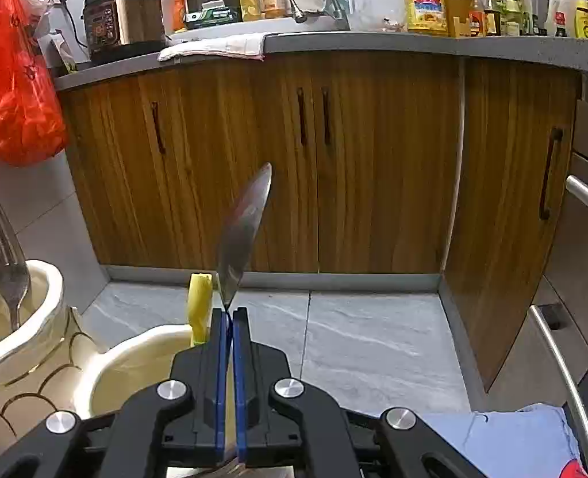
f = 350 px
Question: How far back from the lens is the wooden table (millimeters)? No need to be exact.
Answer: I'd need a view that shows the wooden table, and this one doesn't.

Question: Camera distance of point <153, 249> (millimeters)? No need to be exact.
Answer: About 1122 mm.

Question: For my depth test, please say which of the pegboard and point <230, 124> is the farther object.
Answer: I don't see the pegboard anywhere in the frame.

